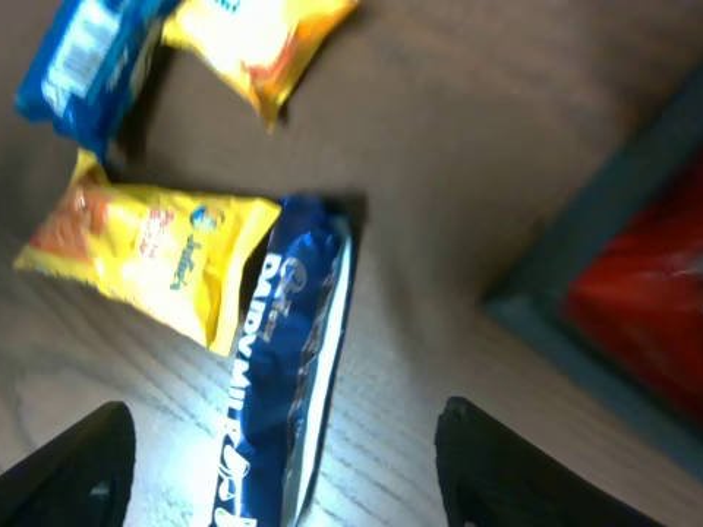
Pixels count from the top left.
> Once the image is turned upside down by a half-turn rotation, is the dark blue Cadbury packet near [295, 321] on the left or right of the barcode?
left
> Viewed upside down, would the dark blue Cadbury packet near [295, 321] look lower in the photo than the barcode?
no
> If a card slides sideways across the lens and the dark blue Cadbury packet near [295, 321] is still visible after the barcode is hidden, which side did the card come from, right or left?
left
